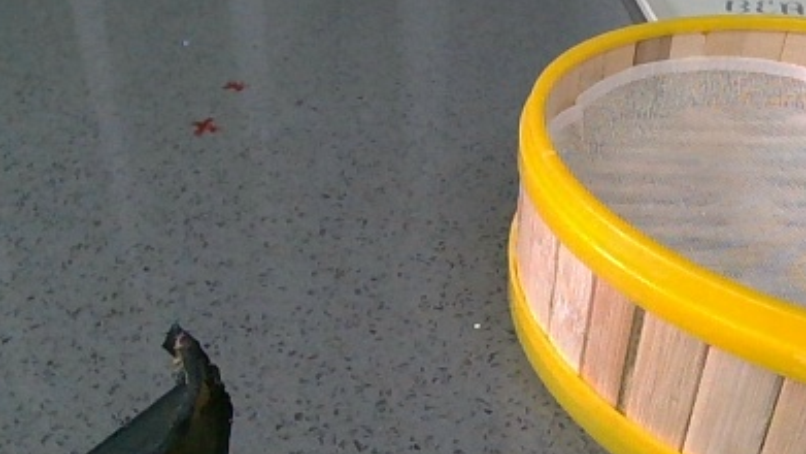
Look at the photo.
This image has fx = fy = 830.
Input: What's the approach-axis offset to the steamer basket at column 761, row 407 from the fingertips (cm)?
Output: 6.5 cm or so.
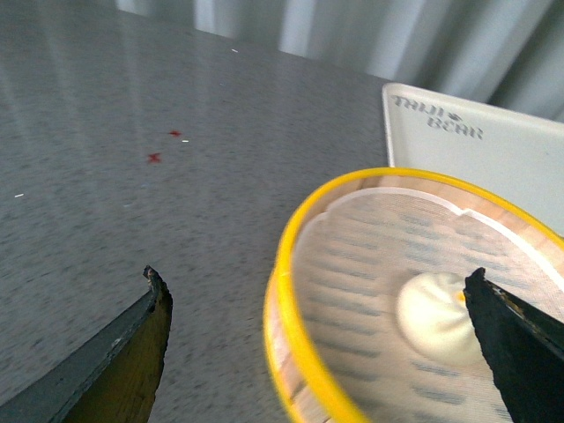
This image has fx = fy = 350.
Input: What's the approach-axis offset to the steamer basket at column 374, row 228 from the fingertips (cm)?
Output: 16.4 cm or so.
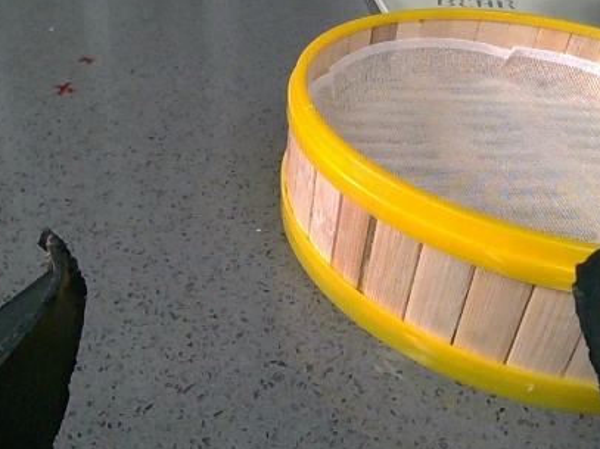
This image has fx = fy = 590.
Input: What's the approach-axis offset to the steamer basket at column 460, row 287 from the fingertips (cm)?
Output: 6.5 cm or so.
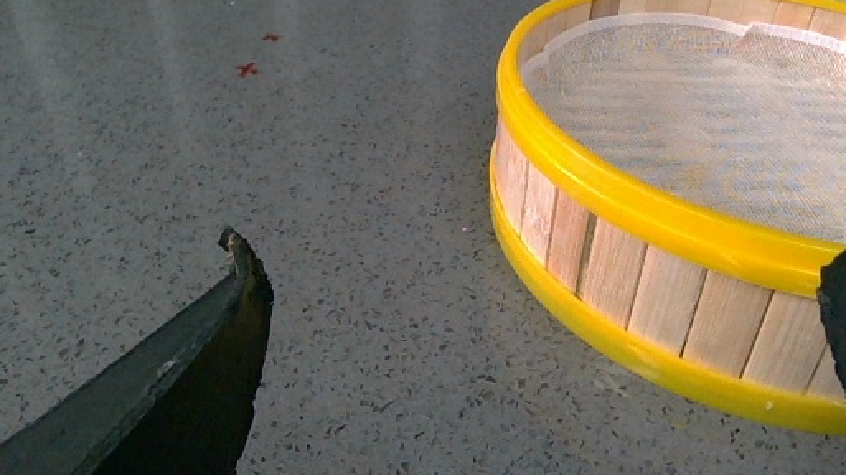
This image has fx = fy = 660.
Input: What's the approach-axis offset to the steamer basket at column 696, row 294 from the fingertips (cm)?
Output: 6.4 cm or so.
